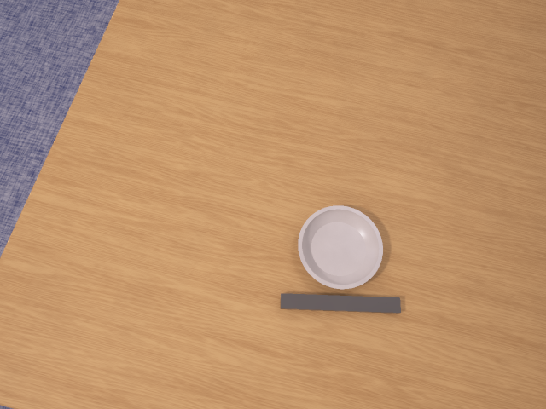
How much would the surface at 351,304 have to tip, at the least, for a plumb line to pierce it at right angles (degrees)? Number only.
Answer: 0
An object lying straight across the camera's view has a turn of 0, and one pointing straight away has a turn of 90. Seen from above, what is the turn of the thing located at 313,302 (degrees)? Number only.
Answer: 2
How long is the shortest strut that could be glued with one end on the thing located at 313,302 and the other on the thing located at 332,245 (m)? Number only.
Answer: 0.008
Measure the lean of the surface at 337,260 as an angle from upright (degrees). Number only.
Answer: 90
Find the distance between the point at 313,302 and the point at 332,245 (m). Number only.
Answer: 0.071
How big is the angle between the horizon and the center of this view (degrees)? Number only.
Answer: 71
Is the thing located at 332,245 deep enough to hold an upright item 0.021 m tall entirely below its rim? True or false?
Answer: false
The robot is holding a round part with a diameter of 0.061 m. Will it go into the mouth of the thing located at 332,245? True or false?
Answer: true
